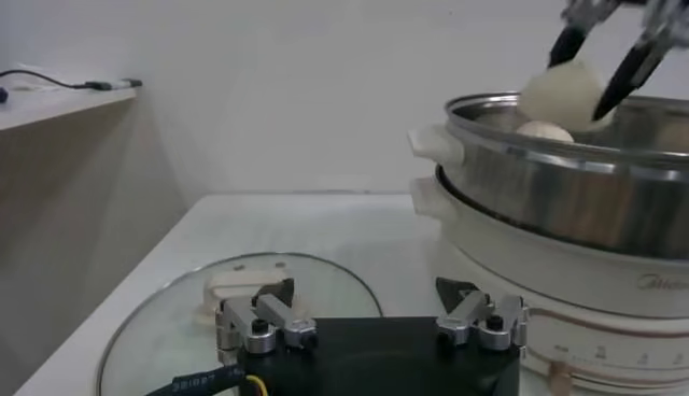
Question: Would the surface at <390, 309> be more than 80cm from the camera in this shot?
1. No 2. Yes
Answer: 1.

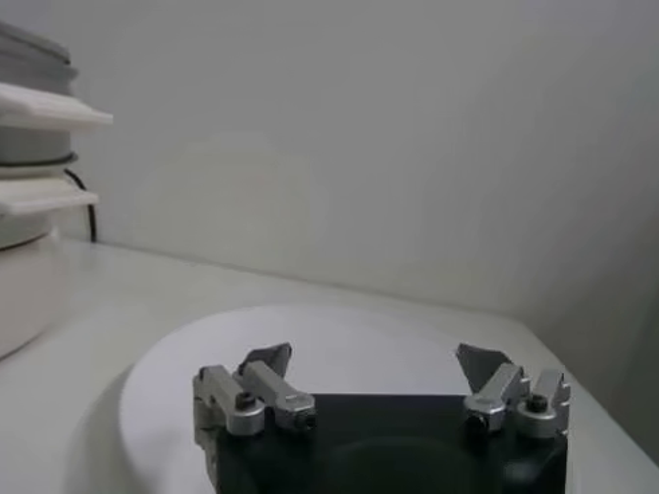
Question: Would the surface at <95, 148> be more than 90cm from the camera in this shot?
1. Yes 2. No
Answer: 2.

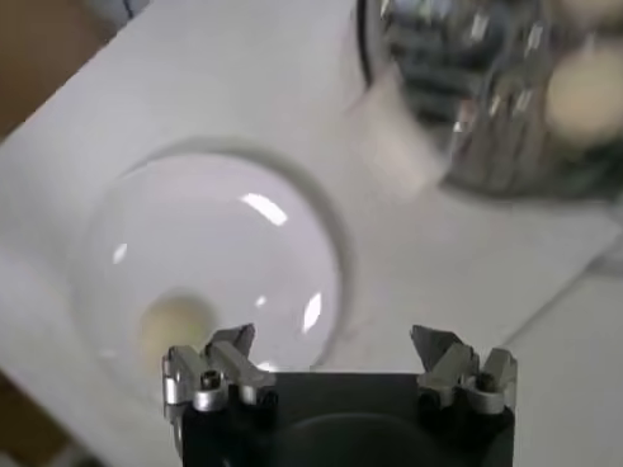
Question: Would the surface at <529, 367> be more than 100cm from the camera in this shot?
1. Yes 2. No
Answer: 2.

